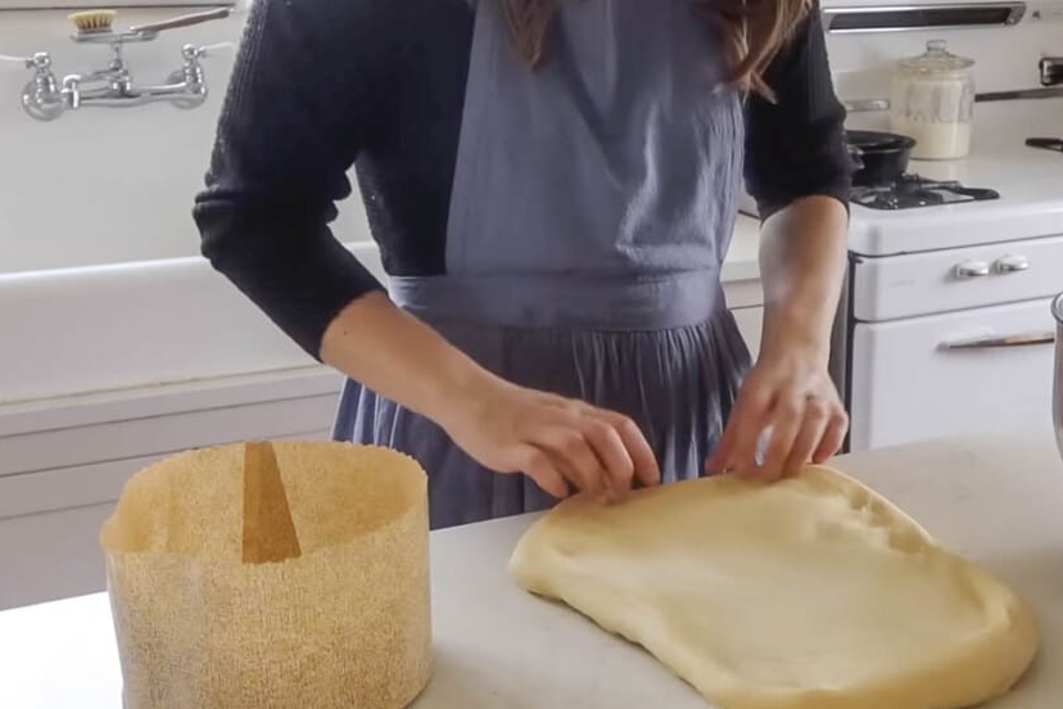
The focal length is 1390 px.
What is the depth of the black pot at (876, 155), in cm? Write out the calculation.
Edges: (846, 142), (915, 143)
Physical size ≈ 10.1 cm
Size in the image = √((915 − 846)² + (143 − 142)²) = 69 px
Depth = focal length × physical size / size in the image = 1390 × 10.1 / 69 = 203.5 cm
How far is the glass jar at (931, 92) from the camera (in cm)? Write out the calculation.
Edges: (931, 40), (931, 160)
Physical size ≈ 19.5 cm
Size in the image = 160 − 40 = 120 px
Depth = focal length × physical size / size in the image = 1390 × 19.5 / 120 = 225.9 cm
